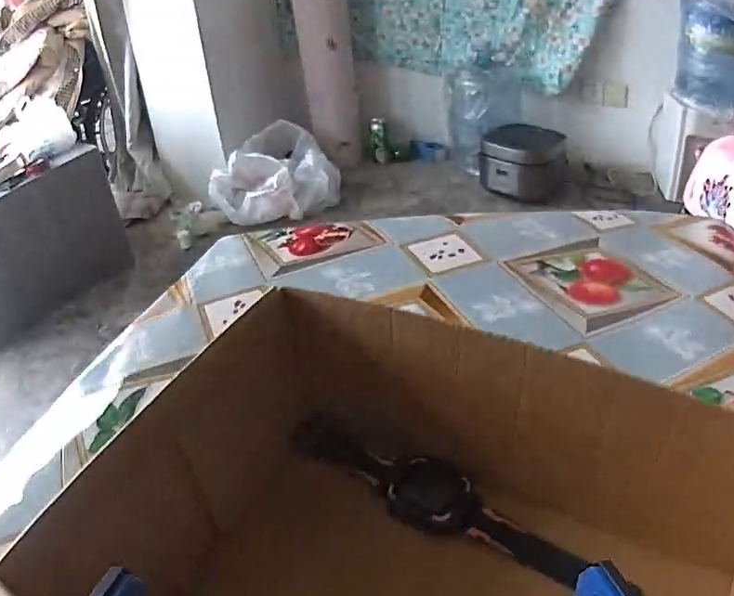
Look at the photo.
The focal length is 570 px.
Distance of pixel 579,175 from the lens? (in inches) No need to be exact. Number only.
77
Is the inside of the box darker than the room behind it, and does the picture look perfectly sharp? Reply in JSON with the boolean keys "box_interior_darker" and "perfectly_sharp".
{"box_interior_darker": true, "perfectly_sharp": false}
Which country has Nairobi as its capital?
Nairobi is the capital of Kenya.
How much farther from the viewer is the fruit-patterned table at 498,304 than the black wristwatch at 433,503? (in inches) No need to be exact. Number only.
7
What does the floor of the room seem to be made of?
Bare grey concrete
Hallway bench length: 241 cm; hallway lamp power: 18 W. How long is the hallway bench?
241 cm
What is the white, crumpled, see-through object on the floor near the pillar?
It is a plastic bag.
